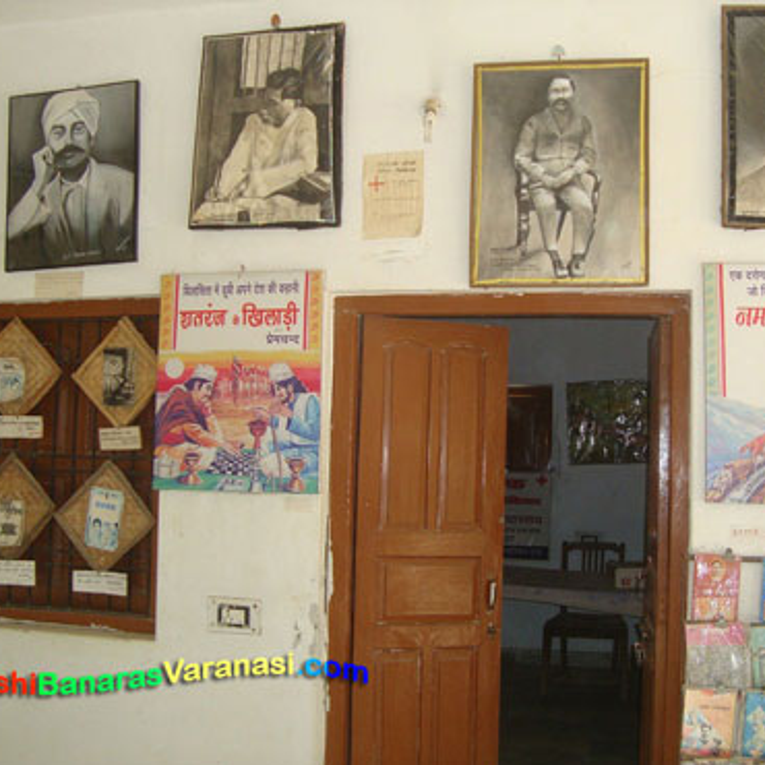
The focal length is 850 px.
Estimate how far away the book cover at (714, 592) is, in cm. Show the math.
Edge pixels: (714, 553), (714, 623)
Real size ≈ 23.1 cm
Apparent size = 623 - 553 = 70 px
Distance = focal length * real size / apparent size = 850 * 23.1 / 70 = 280.5 cm
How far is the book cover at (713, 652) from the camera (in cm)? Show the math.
Edge pixels: (717, 624), (717, 689)
Real size ≈ 21.2 cm
Apparent size = 689 - 624 = 65 px
Distance = focal length * real size / apparent size = 850 * 21.2 / 65 = 277.2 cm
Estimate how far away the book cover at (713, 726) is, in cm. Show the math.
Edge pixels: (707, 688), (707, 757)
Real size ≈ 22.5 cm
Apparent size = 757 - 688 = 69 px
Distance = focal length * real size / apparent size = 850 * 22.5 / 69 = 277.2 cm
